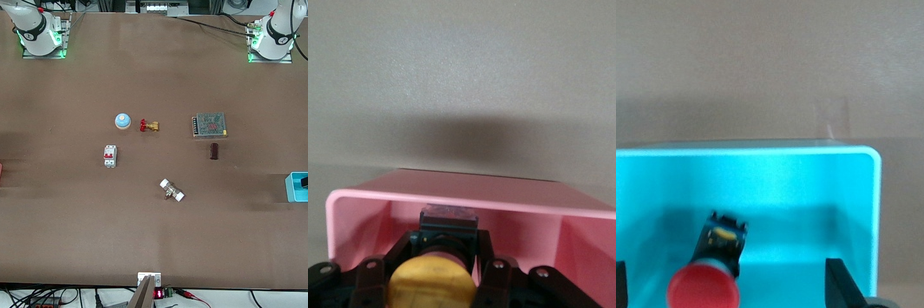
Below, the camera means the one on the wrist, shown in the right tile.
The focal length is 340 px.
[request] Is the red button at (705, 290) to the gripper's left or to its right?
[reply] Left.
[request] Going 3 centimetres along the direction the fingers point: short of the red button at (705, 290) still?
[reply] Nope.
